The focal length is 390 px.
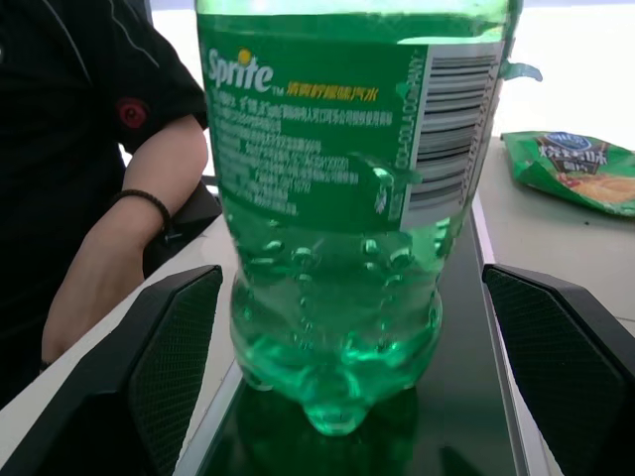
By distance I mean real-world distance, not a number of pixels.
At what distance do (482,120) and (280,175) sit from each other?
4.0cm

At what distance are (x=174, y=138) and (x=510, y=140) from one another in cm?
42.4

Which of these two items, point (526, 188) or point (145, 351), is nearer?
point (145, 351)

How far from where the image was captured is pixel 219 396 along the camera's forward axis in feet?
0.396

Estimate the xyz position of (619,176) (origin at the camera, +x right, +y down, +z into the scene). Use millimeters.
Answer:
(304, -65, 390)

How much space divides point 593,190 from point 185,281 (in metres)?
0.415

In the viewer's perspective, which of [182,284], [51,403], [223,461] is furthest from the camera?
[223,461]

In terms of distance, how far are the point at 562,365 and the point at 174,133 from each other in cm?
52.4

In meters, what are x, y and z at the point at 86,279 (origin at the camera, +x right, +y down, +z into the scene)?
(-0.225, 0.038, 0.381)

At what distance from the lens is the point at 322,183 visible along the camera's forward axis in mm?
71

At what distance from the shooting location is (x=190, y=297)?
8.1 centimetres

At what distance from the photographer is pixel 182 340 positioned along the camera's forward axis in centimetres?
7.5

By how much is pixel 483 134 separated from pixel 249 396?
0.097 metres

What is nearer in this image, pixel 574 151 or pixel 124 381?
pixel 124 381

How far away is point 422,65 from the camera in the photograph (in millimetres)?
62

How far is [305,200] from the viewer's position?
0.243ft

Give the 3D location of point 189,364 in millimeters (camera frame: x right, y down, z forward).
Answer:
(-26, 25, 79)

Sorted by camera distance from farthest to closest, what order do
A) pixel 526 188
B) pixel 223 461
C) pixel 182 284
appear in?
pixel 526 188 > pixel 223 461 > pixel 182 284

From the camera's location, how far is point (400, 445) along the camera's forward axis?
0.107m

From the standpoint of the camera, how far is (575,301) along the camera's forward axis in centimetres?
7.0

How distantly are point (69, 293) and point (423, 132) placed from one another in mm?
410

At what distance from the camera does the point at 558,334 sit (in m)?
0.071

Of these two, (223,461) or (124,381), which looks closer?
(124,381)
